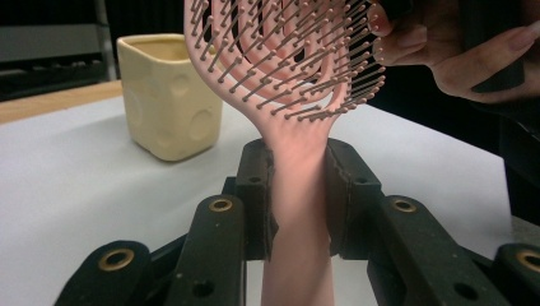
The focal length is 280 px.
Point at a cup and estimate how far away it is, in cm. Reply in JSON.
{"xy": [173, 106], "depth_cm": 25.1}
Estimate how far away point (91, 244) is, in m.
0.203
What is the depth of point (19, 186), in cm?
23.6
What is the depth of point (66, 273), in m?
0.183
